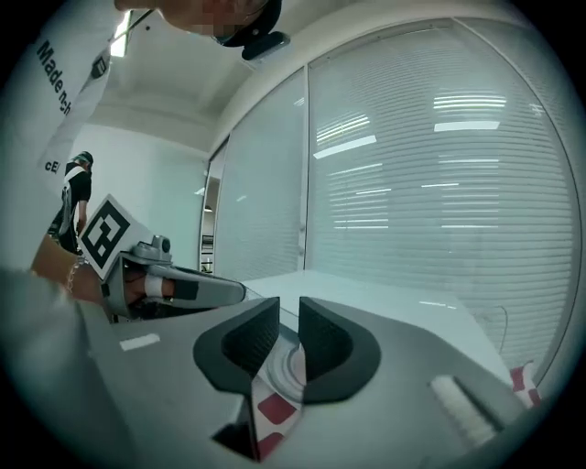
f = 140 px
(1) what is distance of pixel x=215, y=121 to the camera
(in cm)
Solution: Depth: 224.9 centimeters.
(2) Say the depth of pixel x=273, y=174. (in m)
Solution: 0.821 meters.
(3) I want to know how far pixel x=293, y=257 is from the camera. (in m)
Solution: Roughly 0.661 meters.
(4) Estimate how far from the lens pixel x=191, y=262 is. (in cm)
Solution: Roughly 215.5 centimeters.
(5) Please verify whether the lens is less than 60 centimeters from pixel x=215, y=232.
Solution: no
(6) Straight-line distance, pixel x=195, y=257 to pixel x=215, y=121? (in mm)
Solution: Approximately 2843 millimeters.
